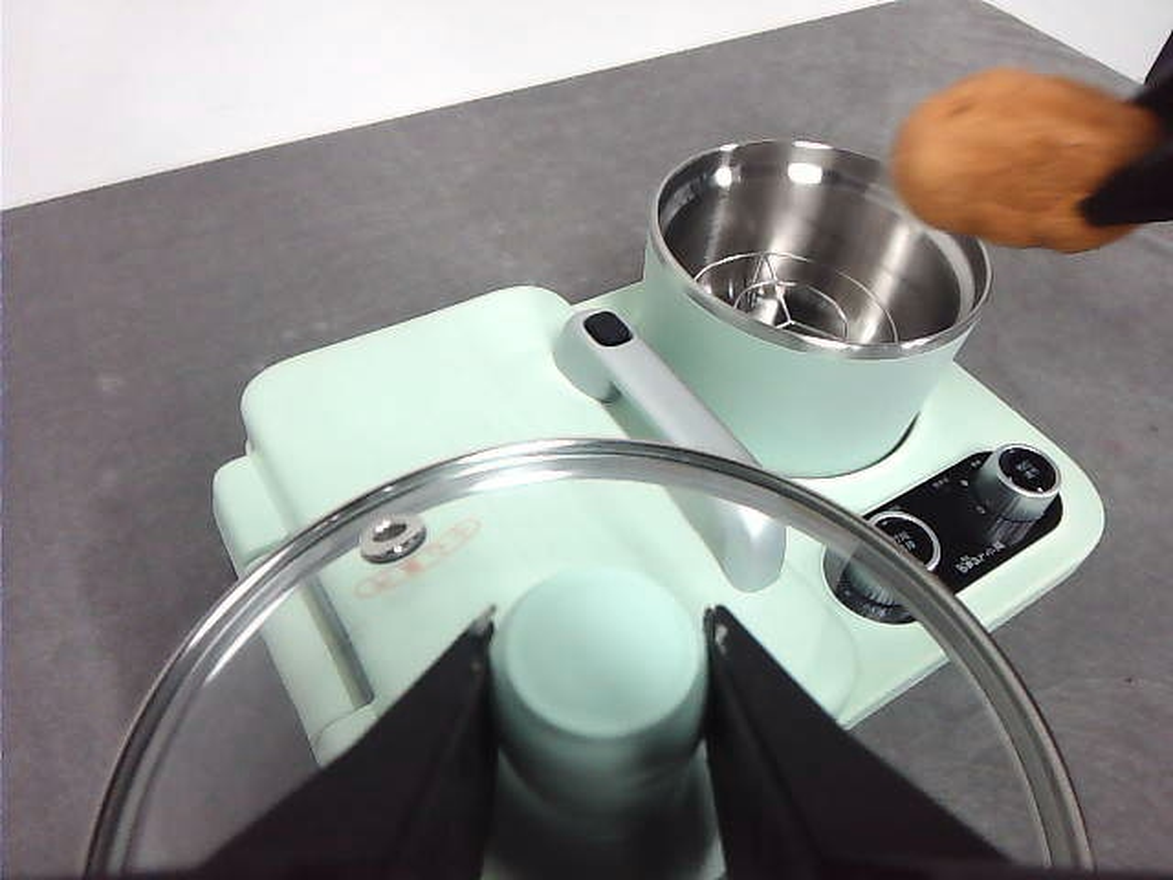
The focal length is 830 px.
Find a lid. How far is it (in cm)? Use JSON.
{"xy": [503, 670], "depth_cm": 10.8}
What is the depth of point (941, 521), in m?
0.389
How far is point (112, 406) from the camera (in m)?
0.466
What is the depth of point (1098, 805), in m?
0.369
